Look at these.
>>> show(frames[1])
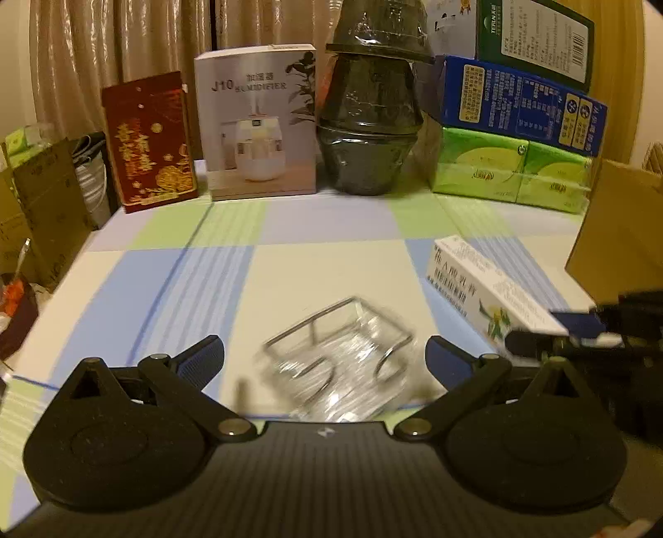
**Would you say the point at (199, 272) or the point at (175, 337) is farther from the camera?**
point at (199, 272)

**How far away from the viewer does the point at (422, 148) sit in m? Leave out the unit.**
0.416

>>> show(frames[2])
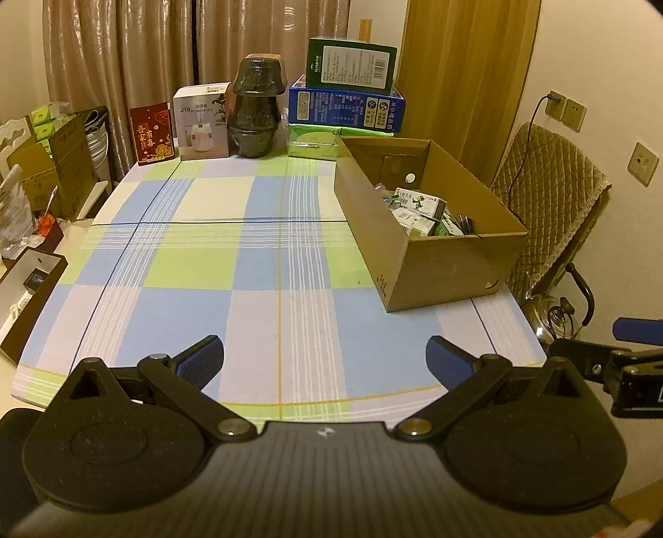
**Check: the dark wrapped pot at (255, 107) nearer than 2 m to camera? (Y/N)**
Y

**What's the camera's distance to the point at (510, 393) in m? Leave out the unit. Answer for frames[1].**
0.079

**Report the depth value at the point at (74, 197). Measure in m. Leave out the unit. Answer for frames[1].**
0.841

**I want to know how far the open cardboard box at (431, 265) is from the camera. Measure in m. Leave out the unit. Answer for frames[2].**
0.377

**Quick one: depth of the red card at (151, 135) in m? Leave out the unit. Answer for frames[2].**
0.654

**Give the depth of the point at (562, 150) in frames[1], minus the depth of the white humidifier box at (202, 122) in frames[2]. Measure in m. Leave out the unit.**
-0.346

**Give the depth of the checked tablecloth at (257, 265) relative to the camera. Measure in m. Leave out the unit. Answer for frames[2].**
0.481

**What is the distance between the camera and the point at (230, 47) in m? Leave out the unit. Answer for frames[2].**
1.314

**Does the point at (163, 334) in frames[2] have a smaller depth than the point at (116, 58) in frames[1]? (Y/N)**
Y

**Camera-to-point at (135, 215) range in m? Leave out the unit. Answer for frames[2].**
0.553

